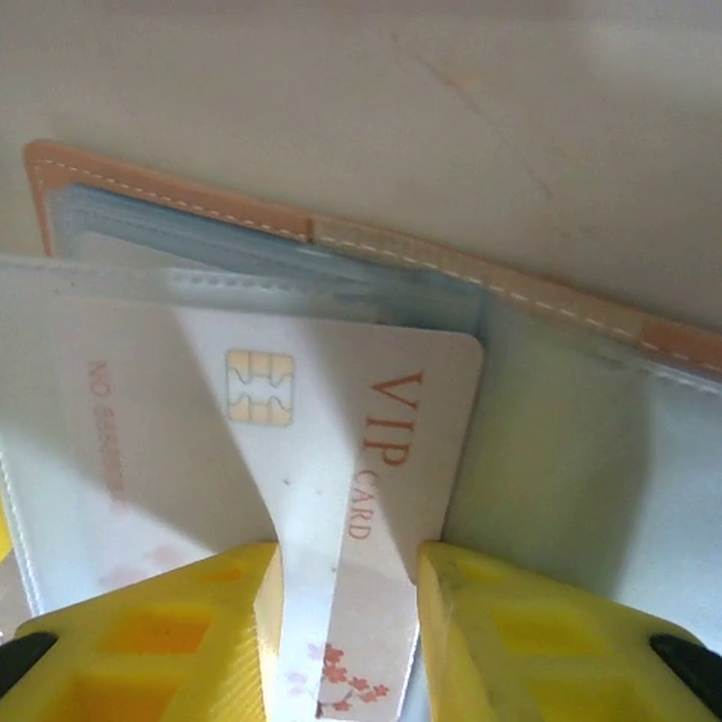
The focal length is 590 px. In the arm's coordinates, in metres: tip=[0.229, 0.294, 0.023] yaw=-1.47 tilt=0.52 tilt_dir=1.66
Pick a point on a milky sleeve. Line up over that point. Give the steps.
Milky sleeve: pixel (62, 436)
Spot straight below the gripper: (353, 571)
Error right in the image ≈ -0.047 m
Error up in the image ≈ 0.018 m
Image right, in the arm's axes = (cos(yaw), sin(yaw)) = (cos(-1.47), sin(-1.47)) = (0.101, -0.995)
Image up, in the arm's axes = (-sin(yaw), cos(yaw)) = (0.995, 0.101)
Move = error right × image right + error up × image up = -0.047 × (0.101, -0.995) + 0.018 × (0.995, 0.101) = (0.013, 0.049) m
New position = tip + move = (0.229, 0.294) + (0.013, 0.049) = (0.242, 0.343) m
Length of the move = √(0.013² + 0.049²) = 0.051 m
Lined up before moving (within 0.02 m)? 0.051 ≥ 0.02, so no
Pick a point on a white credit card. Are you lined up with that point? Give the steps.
White credit card: pixel (370, 436)
Spot straight below the gripper: (353, 571)
Error right in the image ≈ 0.002 m
Error up in the image ≈ 0.025 m
Image right, in the arm's axes = (cos(yaw), sin(yaw)) = (cos(-1.47), sin(-1.47)) = (0.101, -0.995)
Image up, in the arm's axes = (-sin(yaw), cos(yaw)) = (0.995, 0.101)
Move = error right × image right + error up × image up = 0.002 × (0.101, -0.995) + 0.025 × (0.995, 0.101) = (0.025, 0.001) m
New position = tip + move = (0.229, 0.294) + (0.025, 0.001) = (0.254, 0.295) m
Length of the move = √(0.025² + 0.001²) = 0.025 m
Lined up (within 0.02 m)? 0.025 ≥ 0.02, so no
